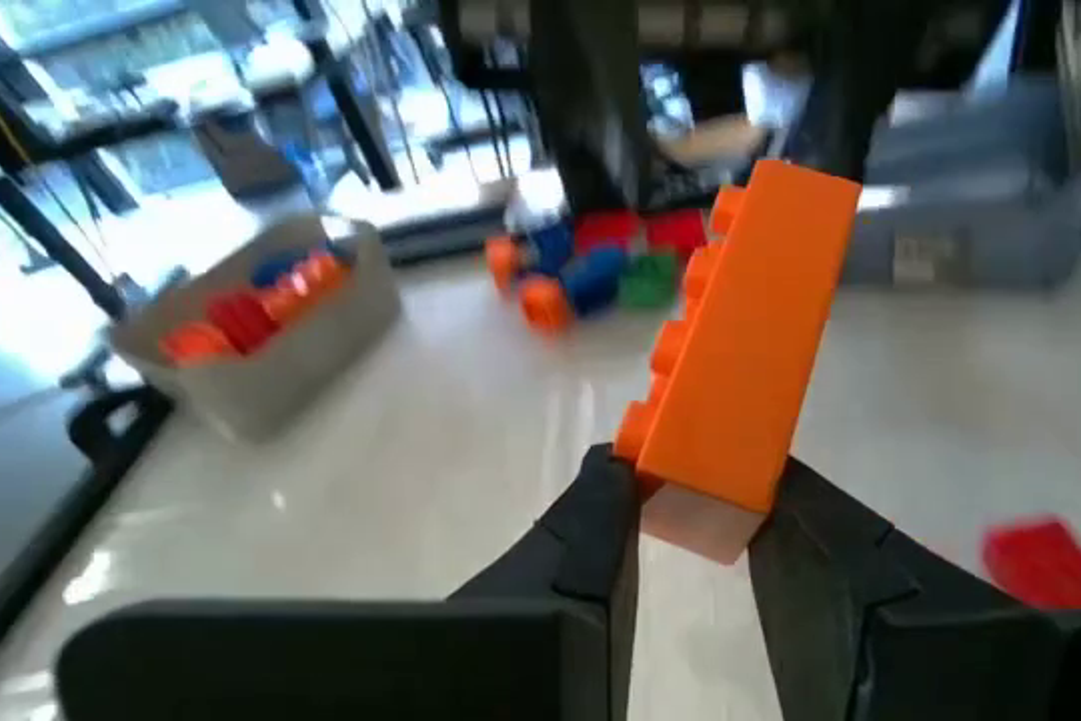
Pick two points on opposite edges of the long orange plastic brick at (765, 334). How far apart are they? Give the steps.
Actual span ≈ 1.9 cm
Opposite edges: (688, 312), (816, 350)
Span in pixels = √((816 - 688)² + (350 - 312)²) = 134 px
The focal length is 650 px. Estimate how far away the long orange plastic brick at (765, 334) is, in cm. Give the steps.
Depth = focal length × actual span / span in pixels = 650 × 1.9 / 134 = 9.2 cm
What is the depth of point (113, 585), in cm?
40.9
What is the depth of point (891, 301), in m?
0.42
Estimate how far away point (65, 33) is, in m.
2.75
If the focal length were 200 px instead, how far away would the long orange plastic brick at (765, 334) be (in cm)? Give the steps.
Depth = focal length × actual span / span in pixels = 200 × 1.9 / 134 = 2.8 cm
